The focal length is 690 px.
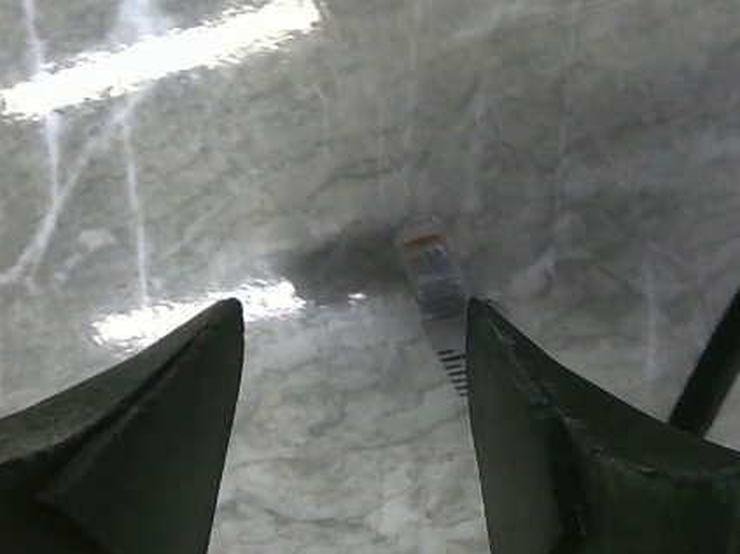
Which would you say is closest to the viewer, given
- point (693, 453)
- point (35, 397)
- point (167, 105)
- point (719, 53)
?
point (693, 453)

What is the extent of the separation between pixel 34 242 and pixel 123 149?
0.037m

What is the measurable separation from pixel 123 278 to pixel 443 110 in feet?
0.297

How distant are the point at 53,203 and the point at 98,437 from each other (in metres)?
0.108

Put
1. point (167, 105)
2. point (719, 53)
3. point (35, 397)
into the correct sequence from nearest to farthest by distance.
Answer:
point (719, 53), point (167, 105), point (35, 397)

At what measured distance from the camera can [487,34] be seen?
0.138 m

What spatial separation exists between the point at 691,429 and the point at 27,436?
14.3 centimetres

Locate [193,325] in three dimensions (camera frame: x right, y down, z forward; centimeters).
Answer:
(-3.2, 0.9, 12.7)

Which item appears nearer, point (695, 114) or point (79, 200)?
point (695, 114)

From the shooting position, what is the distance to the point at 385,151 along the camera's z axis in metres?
0.151

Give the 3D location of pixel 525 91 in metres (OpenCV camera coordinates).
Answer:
(0.032, -0.039, 0.141)

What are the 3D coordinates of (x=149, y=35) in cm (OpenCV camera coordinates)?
(-4.9, -5.3, 14.9)

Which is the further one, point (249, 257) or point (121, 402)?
point (249, 257)

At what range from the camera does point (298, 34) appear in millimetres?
144

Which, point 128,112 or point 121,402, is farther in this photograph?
point 128,112

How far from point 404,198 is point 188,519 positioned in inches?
3.13

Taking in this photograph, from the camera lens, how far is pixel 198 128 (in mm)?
156

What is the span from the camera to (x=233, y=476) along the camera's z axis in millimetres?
193

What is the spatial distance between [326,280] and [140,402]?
0.256 ft

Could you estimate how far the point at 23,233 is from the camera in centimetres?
17.4

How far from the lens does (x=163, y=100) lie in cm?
15.4

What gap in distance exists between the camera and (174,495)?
0.103m

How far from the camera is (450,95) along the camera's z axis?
0.471ft
